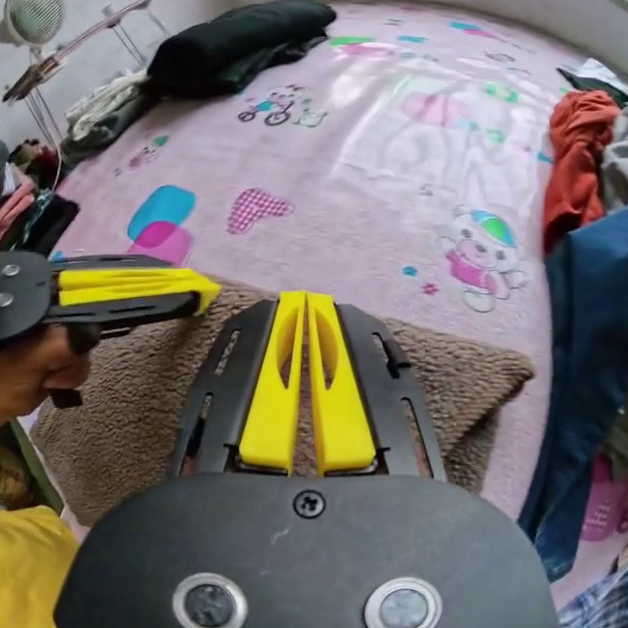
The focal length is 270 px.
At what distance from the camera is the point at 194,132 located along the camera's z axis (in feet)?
1.82

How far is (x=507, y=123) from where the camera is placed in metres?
0.41

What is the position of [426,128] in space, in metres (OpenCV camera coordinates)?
(0.224, -0.355, 0.430)

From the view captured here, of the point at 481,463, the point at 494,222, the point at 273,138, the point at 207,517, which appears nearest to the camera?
the point at 207,517

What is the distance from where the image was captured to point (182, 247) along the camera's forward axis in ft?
1.36

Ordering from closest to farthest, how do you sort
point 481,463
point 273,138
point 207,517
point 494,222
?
1. point 207,517
2. point 481,463
3. point 494,222
4. point 273,138

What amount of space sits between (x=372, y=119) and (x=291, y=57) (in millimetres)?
452

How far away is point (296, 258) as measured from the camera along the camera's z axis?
367mm

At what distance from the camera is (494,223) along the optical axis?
34.0 cm

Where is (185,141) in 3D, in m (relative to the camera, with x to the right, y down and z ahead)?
(-0.318, -0.425, 0.547)

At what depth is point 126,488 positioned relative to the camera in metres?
0.23

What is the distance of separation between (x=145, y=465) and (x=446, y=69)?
105.0 centimetres

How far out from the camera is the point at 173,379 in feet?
0.85

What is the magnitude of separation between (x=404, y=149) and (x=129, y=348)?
52.6 centimetres

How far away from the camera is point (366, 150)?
16.80 inches

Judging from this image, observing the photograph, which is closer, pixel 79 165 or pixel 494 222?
pixel 494 222

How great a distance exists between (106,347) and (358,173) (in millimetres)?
460

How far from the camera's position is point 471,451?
22.9 cm

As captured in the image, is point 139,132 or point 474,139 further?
point 139,132

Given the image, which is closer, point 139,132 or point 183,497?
point 183,497

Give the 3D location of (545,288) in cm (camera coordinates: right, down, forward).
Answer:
(31.9, -2.8, 29.6)

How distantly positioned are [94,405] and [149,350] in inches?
4.98

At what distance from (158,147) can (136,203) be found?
0.707 feet
